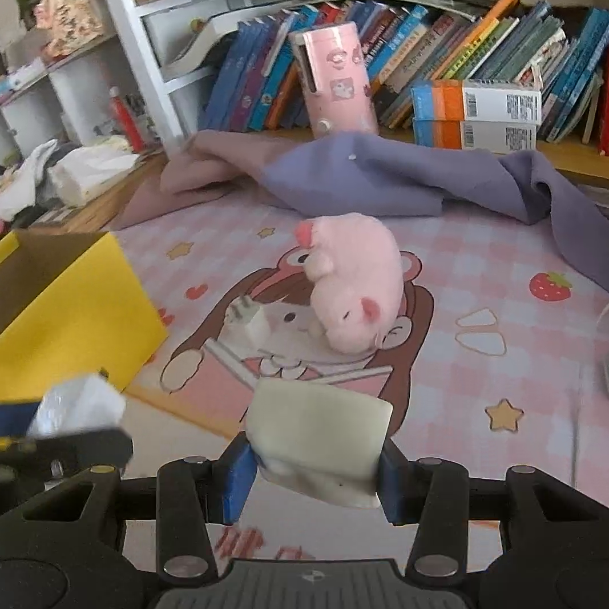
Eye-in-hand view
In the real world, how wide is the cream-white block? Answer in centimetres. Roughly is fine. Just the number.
4
